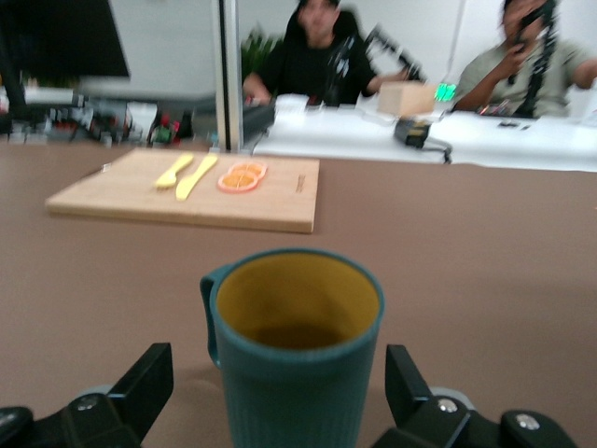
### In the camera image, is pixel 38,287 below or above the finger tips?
above

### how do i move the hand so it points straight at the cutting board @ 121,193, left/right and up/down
left 22.3 centimeters and up 8.0 centimeters

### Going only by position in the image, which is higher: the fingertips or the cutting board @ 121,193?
the cutting board @ 121,193

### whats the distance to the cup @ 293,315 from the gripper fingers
about 4.7 centimeters

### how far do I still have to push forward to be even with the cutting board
about 31.0 centimeters

